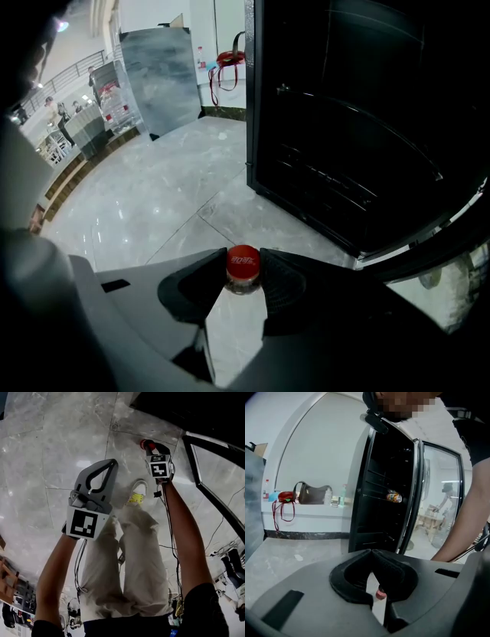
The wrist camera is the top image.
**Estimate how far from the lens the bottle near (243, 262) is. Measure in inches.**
3.7 in or so.

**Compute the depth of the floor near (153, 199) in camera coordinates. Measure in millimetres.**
It's 350 mm away.

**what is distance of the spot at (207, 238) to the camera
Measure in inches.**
About 10.6 in.

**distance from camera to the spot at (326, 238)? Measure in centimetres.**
Looks like 25.2 cm.

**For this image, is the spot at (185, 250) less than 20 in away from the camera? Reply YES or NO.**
YES.

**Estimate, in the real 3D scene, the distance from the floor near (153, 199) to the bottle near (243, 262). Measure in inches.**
Approximately 16.3 in.

